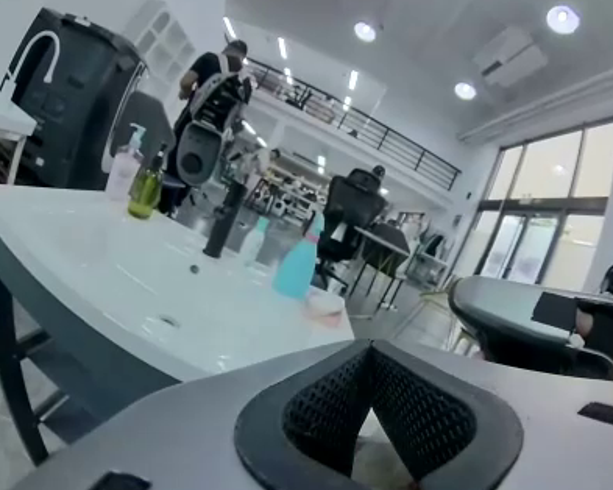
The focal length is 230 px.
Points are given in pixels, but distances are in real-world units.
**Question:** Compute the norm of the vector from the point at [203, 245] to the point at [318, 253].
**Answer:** 152.5 cm

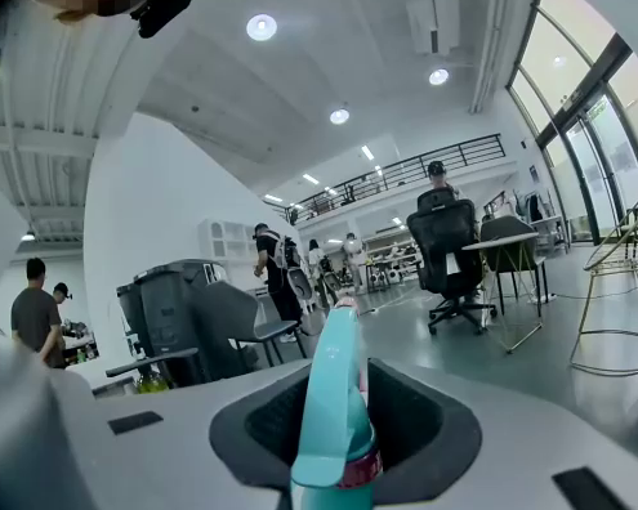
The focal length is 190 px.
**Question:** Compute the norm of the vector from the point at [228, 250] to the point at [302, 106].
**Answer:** 475.4 cm

